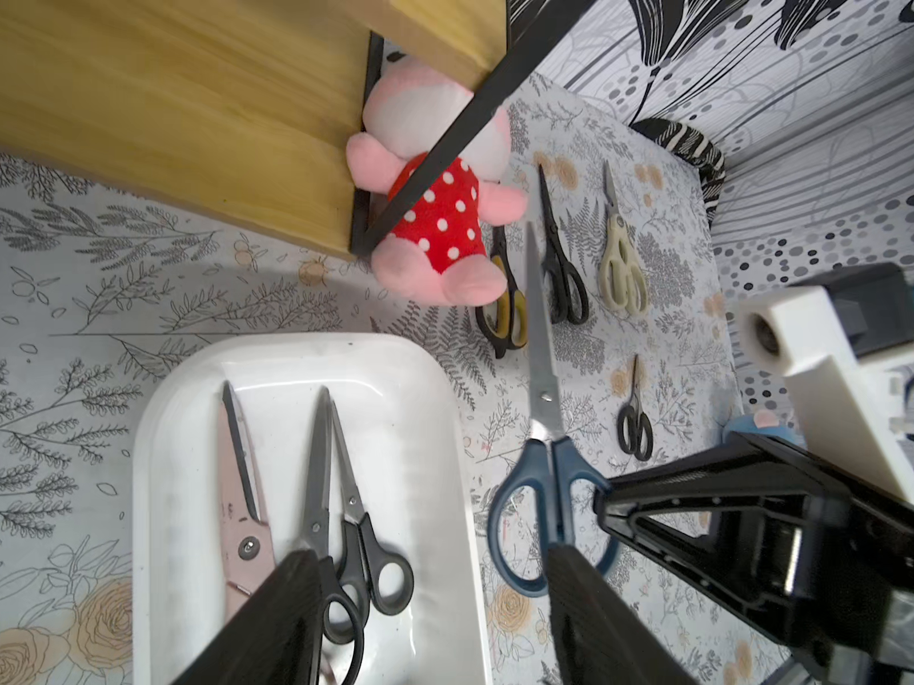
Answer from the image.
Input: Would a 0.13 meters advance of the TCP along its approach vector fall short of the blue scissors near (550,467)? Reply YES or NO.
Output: NO.
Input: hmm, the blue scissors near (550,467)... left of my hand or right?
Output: right
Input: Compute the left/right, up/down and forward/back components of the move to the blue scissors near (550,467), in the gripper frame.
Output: Right 0.062 meters / down 0.051 meters / forward 0.084 meters.
